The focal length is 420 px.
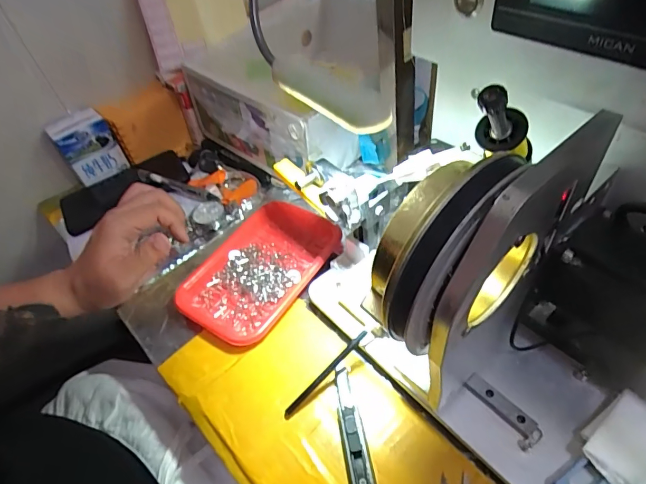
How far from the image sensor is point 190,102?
0.593 metres

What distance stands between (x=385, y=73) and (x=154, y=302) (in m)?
0.409

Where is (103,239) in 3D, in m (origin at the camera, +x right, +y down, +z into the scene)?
(-0.217, -0.002, 0.410)

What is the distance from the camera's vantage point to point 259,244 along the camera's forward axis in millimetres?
475

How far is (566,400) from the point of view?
303 mm

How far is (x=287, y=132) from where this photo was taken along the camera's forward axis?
1.515 ft

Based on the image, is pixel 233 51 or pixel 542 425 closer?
pixel 542 425

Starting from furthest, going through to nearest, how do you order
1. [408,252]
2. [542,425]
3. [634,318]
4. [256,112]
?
[256,112]
[542,425]
[634,318]
[408,252]

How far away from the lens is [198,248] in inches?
19.75

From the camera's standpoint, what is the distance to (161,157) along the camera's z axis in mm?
599

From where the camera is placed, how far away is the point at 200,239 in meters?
0.510

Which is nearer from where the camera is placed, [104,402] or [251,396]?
[251,396]

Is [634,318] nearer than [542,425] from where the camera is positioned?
Yes

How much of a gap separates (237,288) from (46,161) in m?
0.364

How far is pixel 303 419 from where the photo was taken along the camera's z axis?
330 mm

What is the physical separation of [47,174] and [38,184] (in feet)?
0.063

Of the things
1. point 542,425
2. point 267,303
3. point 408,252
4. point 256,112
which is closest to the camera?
point 408,252

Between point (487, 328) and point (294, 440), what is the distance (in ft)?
0.559

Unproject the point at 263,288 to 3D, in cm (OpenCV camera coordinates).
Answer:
(-6.0, 4.7, 42.3)

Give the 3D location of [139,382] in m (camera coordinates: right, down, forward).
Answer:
(-0.197, 0.151, 0.445)

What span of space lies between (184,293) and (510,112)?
0.330 m

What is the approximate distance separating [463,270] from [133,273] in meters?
0.320

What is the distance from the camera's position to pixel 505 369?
31.8 cm
